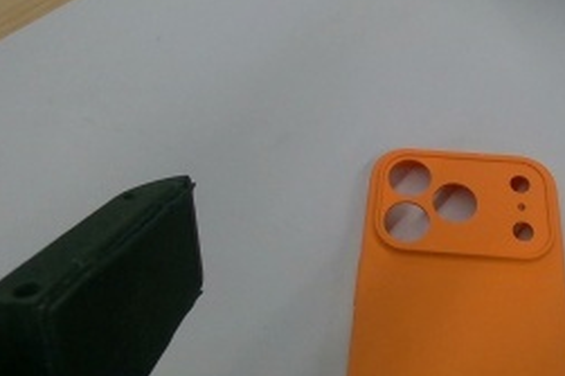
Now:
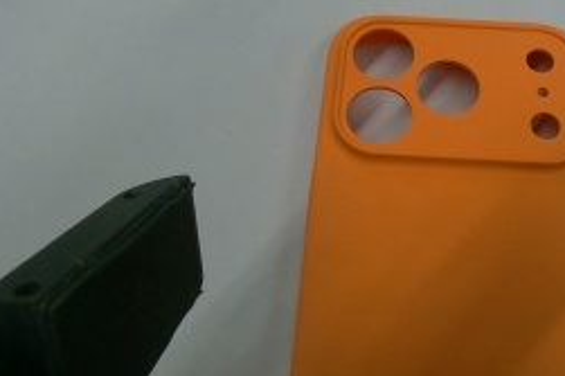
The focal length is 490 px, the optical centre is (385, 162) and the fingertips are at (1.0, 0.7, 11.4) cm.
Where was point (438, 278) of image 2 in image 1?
[447, 339]
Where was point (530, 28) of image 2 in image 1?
[513, 160]
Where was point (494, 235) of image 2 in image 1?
[486, 309]
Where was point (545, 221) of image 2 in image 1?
[523, 300]
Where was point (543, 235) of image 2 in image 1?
[521, 310]
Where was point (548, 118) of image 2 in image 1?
[525, 225]
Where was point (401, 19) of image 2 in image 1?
[423, 152]
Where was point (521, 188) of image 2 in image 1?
[506, 275]
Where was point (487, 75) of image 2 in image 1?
[482, 194]
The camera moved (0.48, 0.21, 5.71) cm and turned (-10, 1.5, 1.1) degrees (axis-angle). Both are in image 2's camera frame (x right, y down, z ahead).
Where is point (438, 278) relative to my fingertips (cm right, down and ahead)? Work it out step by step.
Same point in image 1: (447, 339)
Lens distortion: small
With the camera's turn undone = (447, 339) rotated by (10, -1.5, -1.1) degrees = (434, 246)
Shift in y = 246 − 278 = -32 px
Pixels from centre = 246 − 162 = 84 px
Depth = (focal length × move down − pixels from centre × move ahead) / shift = (490 × 0.21 − 84 × 5.71) / (-32) = (102.9 − 479.64) / (-32) = -376.74 / (-32) = 11.8 cm
Right of the camera = (x − centre x) × depth / focal length = (438 − 385) × 11.8 / 490 = 1.3 cm
Down from the camera = (y − centre y) × depth / focal length = (278 − 162) × 11.8 / 490 = 2.8 cm
From the fingertips = (right, down, depth) − fingertips = (1.3, 2.8, 11.8) − (1.0, 0.7, 11.4) = (0.3, 2.1, 0.4) cm
Would closing now pinch that exact spot? no
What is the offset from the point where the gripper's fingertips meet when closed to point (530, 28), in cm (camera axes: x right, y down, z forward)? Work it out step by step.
Same point in image 1: (513, 160)
Lens distortion: small
With the camera's turn undone = (513, 160) rotated by (10, -1.5, -1.1) degrees = (500, 71)
Shift in y = 71 − 28 = 43 px
Pixels from centre = 71 − 162 = -91 px
Depth = (focal length × move down − pixels from centre × move ahead) / shift = (490 × 0.21 − (-91) × 5.71) / 43 = (102.9 − (-519.61)) / 43 = 622.51 / 43 = 14.5 cm
Right of the camera = (x − centre x) × depth / focal length = (530 − 385) × 14.5 / 490 = 4.3 cm
Down from the camera = (y − centre y) × depth / focal length = (28 − 162) × 14.5 / 490 = -4.0 cm
From the fingertips = (right, down, depth) − fingertips = (4.3, -4.0, 14.5) − (1.0, 0.7, 11.4) = (3.3, -4.7, 3.1) cm
Would closing now pinch that exact spot? no
